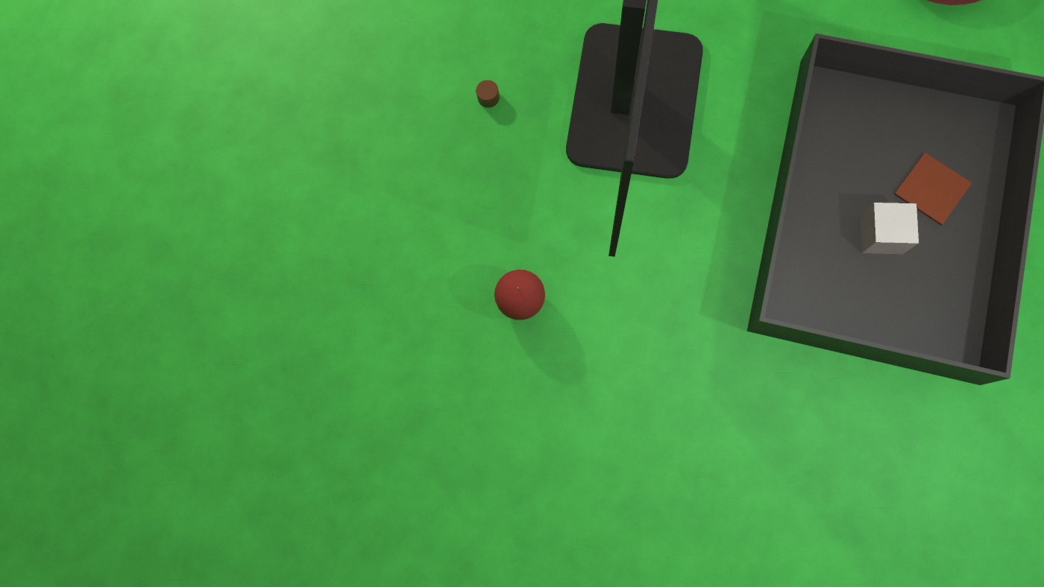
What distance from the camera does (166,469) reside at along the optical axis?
1.105 meters

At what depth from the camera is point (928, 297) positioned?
1094 mm

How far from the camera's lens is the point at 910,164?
113.5 centimetres

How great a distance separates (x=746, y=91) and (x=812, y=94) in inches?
3.54

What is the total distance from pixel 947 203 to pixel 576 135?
505mm

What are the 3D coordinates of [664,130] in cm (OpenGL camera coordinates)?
(19.8, 22.6, -115.8)

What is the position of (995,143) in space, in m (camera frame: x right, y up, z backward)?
(0.644, 0.205, -1.134)

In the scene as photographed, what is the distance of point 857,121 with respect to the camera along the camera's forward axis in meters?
1.152

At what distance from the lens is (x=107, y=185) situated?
119.9 centimetres

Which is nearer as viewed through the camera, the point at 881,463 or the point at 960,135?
the point at 881,463

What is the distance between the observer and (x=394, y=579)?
1057 mm

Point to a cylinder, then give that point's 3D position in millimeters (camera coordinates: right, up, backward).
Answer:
(488, 93), at (-48, 281, -1170)

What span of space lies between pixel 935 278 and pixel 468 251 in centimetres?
62.2

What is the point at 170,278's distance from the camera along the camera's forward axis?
1.163m

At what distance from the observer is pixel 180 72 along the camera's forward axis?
123.2 cm

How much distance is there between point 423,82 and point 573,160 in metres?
0.252

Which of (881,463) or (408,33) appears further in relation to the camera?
(408,33)

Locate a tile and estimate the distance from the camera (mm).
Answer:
(933, 188), 1120 mm

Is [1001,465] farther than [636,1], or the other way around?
[1001,465]
